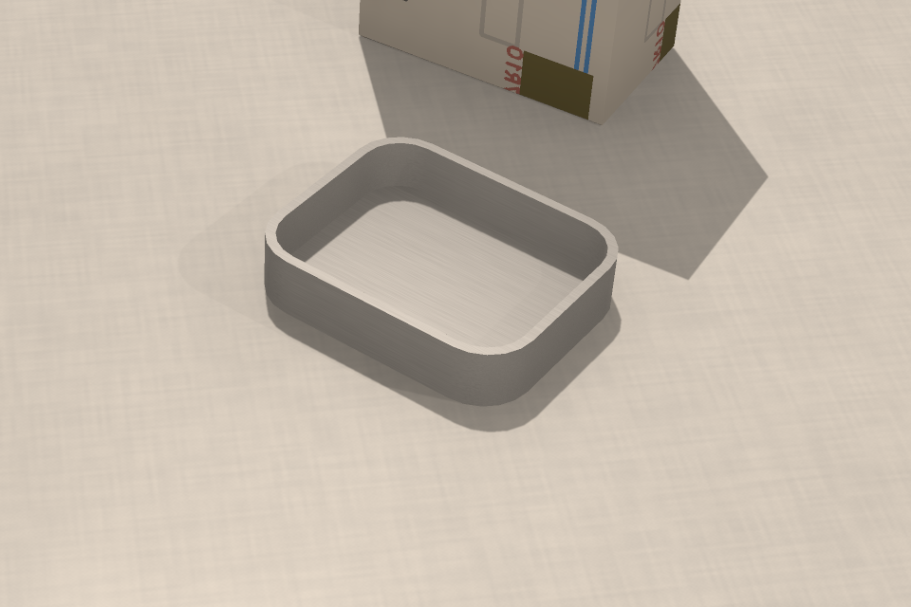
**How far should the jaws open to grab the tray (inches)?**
3.8 inches, roughly.

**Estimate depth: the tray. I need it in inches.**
The tray sits about 27.4 inches away.

